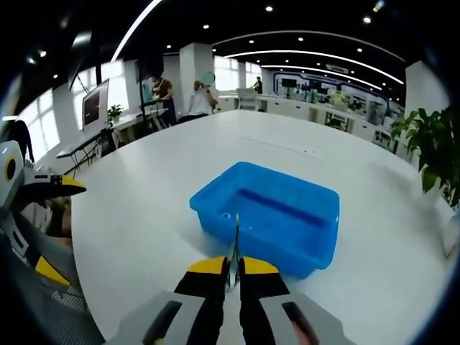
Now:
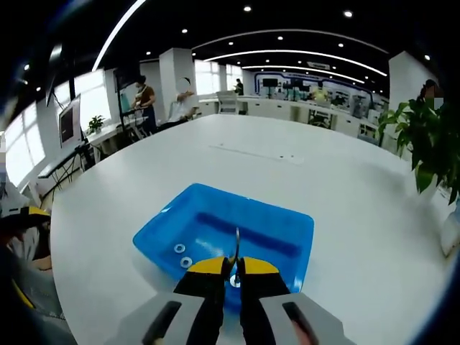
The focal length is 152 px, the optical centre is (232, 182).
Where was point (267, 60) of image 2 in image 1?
[287, 60]
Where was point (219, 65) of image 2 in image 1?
[239, 62]
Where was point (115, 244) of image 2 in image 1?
[151, 216]
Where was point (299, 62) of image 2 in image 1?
[318, 64]
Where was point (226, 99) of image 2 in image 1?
[246, 96]
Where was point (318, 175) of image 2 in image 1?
[337, 169]
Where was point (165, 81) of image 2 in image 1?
[185, 75]
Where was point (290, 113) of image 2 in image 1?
[308, 114]
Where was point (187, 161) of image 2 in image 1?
[219, 148]
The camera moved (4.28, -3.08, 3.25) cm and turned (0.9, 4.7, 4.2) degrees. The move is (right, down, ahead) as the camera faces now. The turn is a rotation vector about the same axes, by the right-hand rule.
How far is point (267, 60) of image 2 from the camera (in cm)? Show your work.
In image 1: (287, 60)
Lens distortion: too large to triangulate
Depth by eye ≈ 399.5 cm
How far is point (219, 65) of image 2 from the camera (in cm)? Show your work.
In image 1: (239, 62)
Lens distortion: too large to triangulate
Depth by eye ≈ 444.3 cm
